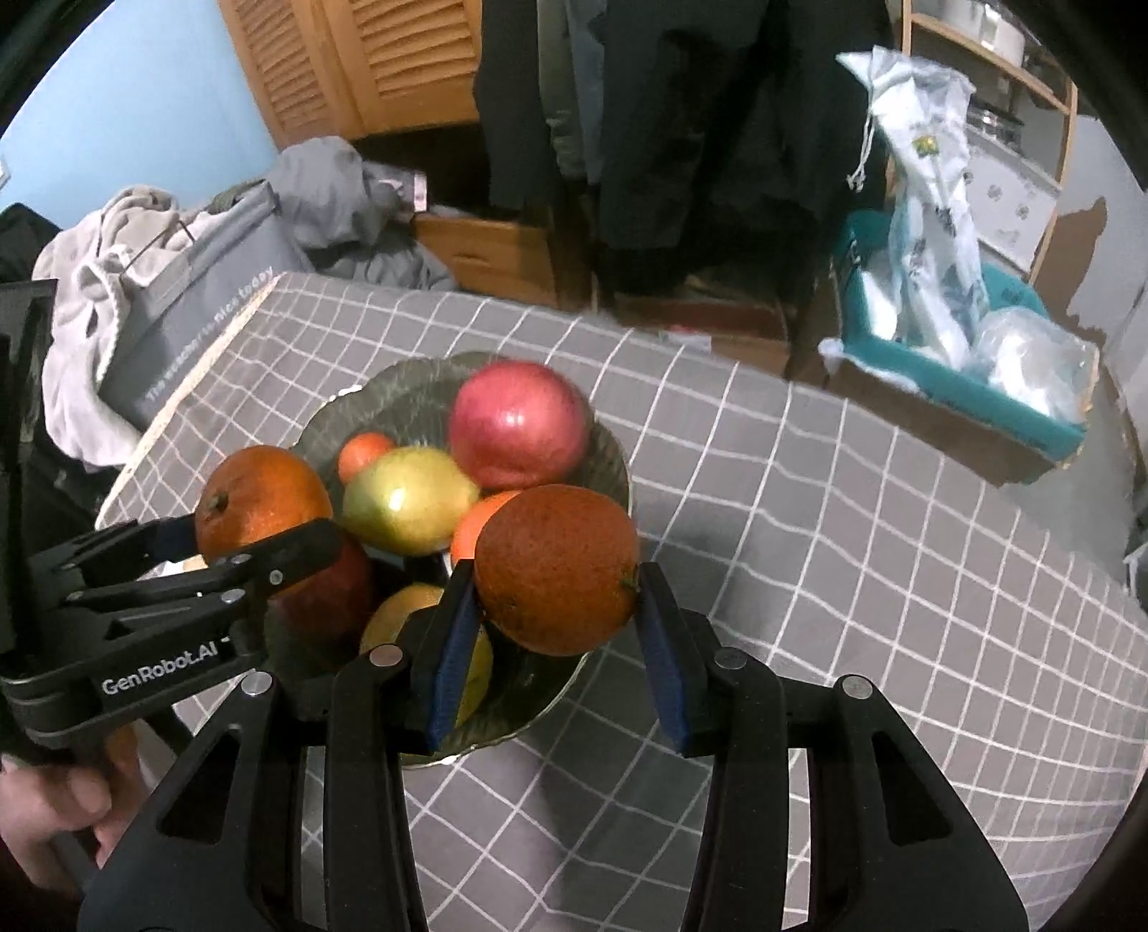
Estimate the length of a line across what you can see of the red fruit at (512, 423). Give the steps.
Real size ≈ 6.9 cm
Opposite edges: (448, 428), (589, 419)
Apparent size = √((589 - 448)² + (428 - 419)²) = 141 px
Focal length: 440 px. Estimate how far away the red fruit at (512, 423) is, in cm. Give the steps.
Distance from the camera = focal length · real size / apparent size = 440 · 6.9 / 141 = 21.5 cm
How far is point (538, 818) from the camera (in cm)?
15.8
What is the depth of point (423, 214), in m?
0.775
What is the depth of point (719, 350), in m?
0.591
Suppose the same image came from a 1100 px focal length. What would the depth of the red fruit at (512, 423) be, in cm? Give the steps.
Distance from the camera = focal length · real size / apparent size = 1100 · 6.9 / 141 = 53.8 cm
